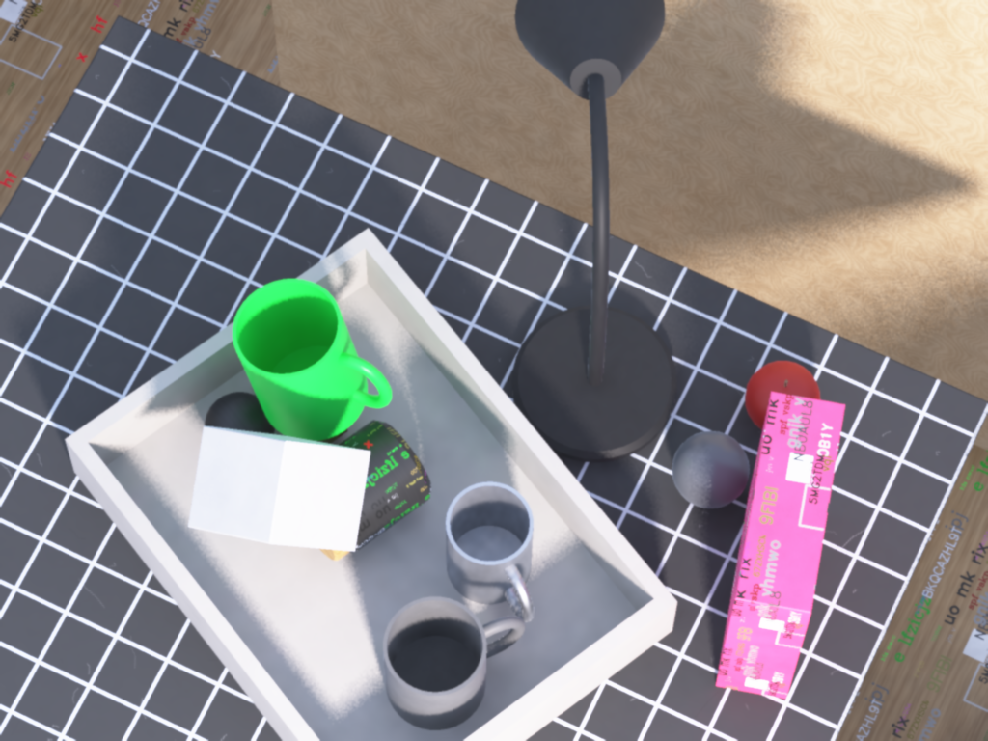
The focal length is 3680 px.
Q: open gripper how much for the box located at (781,544)?
(A) 1 centimeter
(B) 6 centimeters
(C) 3 centimeters
(D) 13 centimeters
A: B
Q: From this vantage point, how far off is the box located at (781,544)?
(A) 157 centimeters
(B) 272 centimeters
A: B
Q: width check, the mug located at (440,660) vs 20 centimeters: is it wider
(A) No
(B) Yes
A: A
Q: At what distance from the camera does the mug located at (440,660) appear?
(A) 455 centimeters
(B) 292 centimeters
(C) 187 centimeters
A: B
